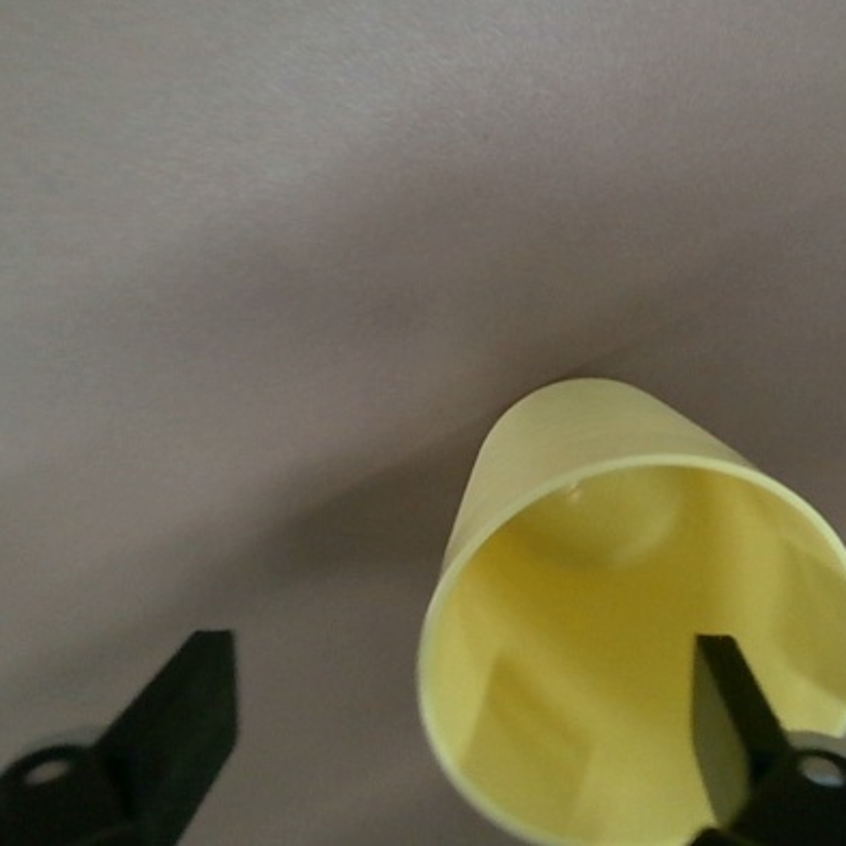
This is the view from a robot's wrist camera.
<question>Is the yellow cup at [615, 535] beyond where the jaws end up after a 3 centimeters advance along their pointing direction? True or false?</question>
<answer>true</answer>
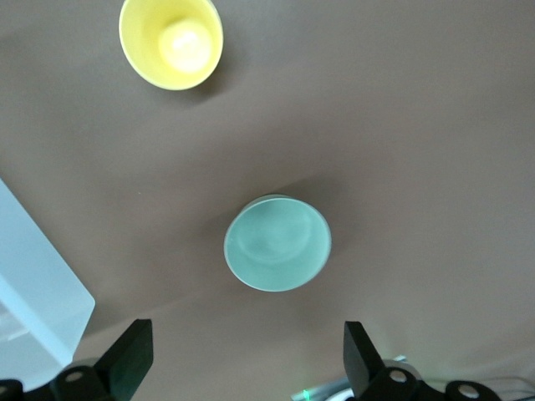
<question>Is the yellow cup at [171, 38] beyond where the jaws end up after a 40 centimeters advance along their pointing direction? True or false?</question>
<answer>false</answer>
